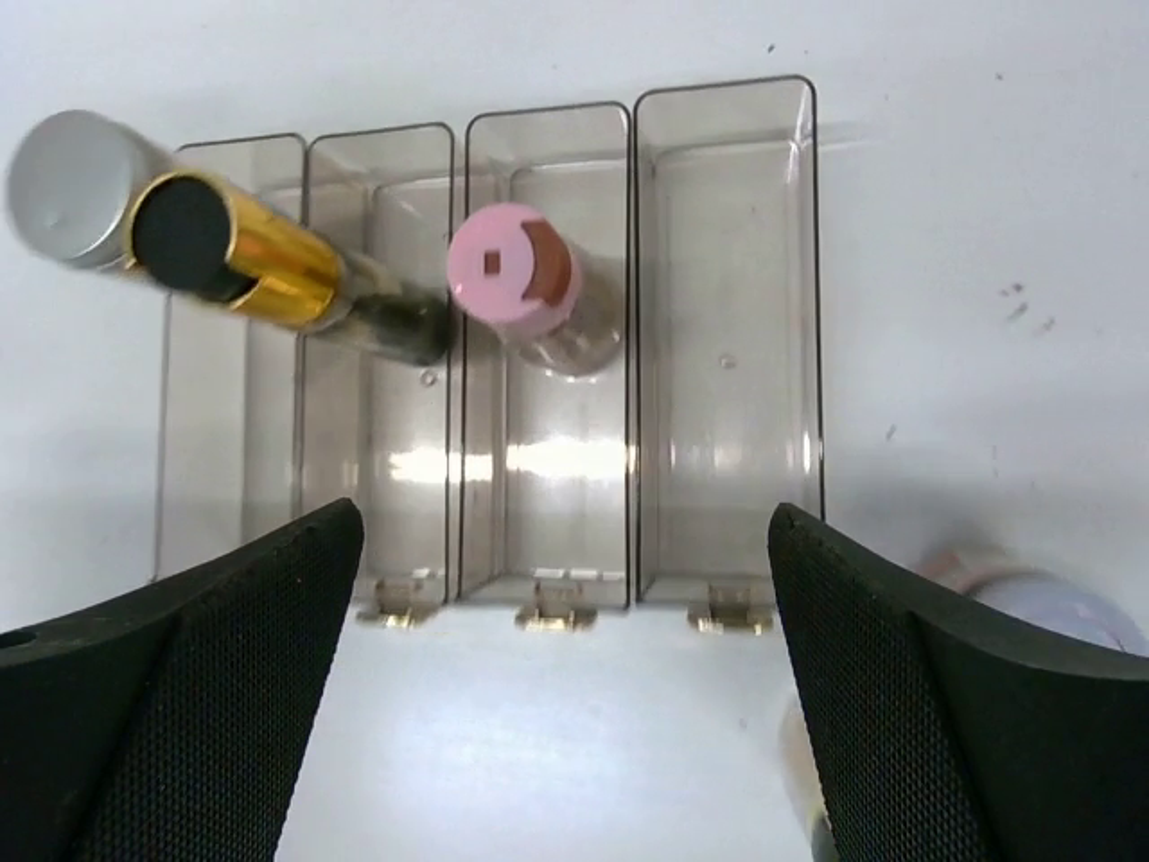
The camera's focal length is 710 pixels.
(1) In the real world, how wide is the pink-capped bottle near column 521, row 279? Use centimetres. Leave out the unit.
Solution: 4.5
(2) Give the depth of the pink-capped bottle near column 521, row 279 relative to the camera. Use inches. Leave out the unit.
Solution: 10.3
